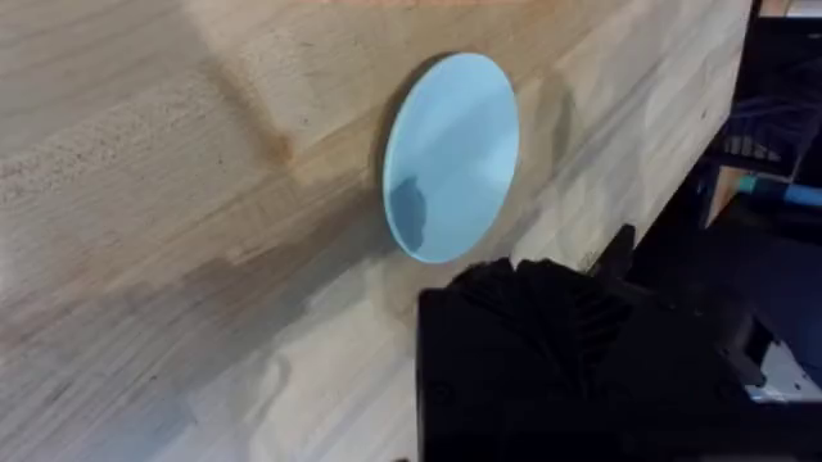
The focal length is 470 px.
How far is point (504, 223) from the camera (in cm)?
32.9
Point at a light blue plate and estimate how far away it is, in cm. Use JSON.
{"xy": [452, 152], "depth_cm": 25.6}
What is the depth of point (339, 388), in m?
0.25
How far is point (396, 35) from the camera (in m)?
0.21
